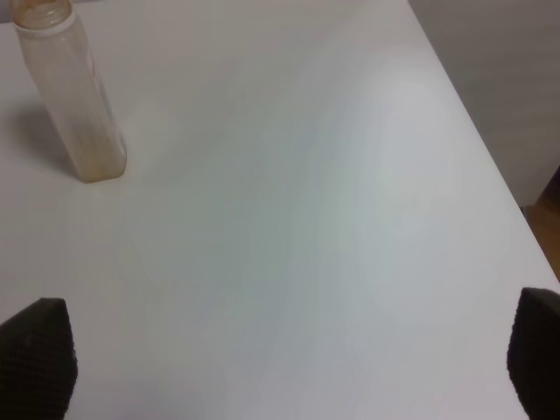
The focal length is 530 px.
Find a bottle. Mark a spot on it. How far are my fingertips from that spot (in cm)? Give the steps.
Where the fingertips would meet: pixel (292, 343), depth: about 12.0 cm
Bottle: pixel (49, 28), depth: about 35.3 cm
Forward = object depth - fingertip depth = 35.3 - 12.0 = 23.3 cm
Right of the fingertips: about -15.5 cm
Down from the fingertips: about -14.9 cm
Total distance = sqrt(forward^2 + right^2 + down^2) = sqrt(23.3^2 + (-15.5)^2 + (-14.9)^2) = 31.7 cm
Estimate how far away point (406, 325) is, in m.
0.38
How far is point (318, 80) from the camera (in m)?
0.56
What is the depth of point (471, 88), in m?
1.01
